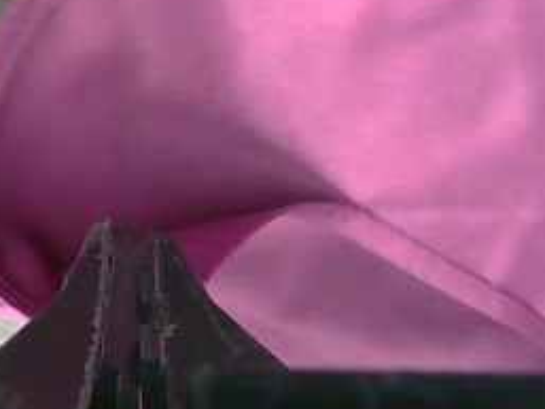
- How far is point (126, 301) from me, looking through this camera? I need it in centimetres. Digits only.
= 10.7
- Estimate depth: point (374, 240). I need it in centimetres. Digits only.
= 24.5
- Is point (384, 193) farther from the camera than point (155, 342)? True or false?
= true
- Which is the more faraway one, point (503, 159) or point (189, 113)?
= point (503, 159)
- What distance is point (143, 212) from the camera at? I need it in centimetres. Digits only.
= 21.9
- Calculate the distance from point (155, 342) to point (189, 113). I need it in centimetres. Digits only.
= 11.2
- How far from point (503, 159) is point (143, 212)? I need it in centimetres. Digits only.
= 9.8
